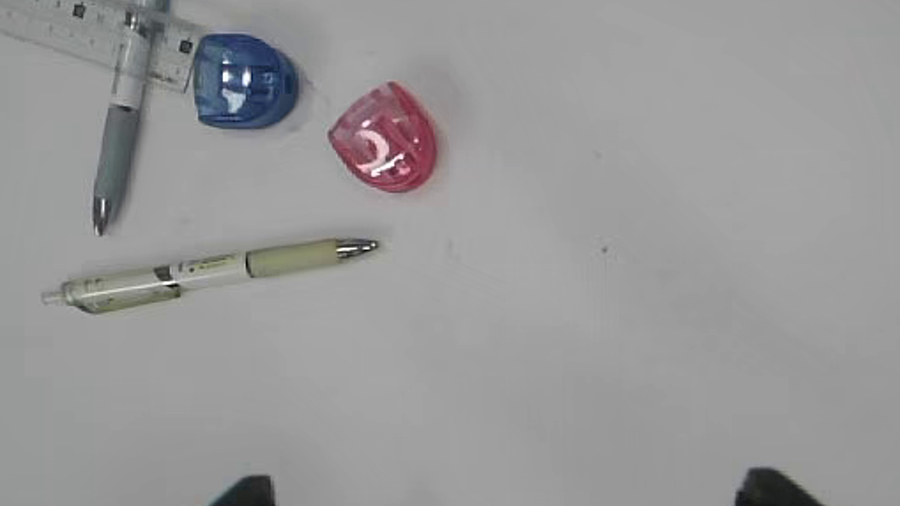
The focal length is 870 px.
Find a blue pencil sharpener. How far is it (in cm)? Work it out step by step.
Location: (244, 78)
Edges: (195, 81), (297, 81)
Apparent size = 297 - 195 = 102 px
True size ~ 4.1 cm
Distance = focal length * true size / apparent size = 870 * 4.1 / 102 = 35.0 cm
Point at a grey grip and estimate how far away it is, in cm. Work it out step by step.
Location: (119, 144)
Edges: (108, 197), (124, 108)
Apparent size = sqrt((124 - 108)**2 + (197 - 108)**2) = 90 px
True size ~ 3.8 cm
Distance = focal length * true size / apparent size = 870 * 3.8 / 90 = 36.7 cm
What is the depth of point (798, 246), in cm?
34.5
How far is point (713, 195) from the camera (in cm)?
34.8
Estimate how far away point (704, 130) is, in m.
0.35
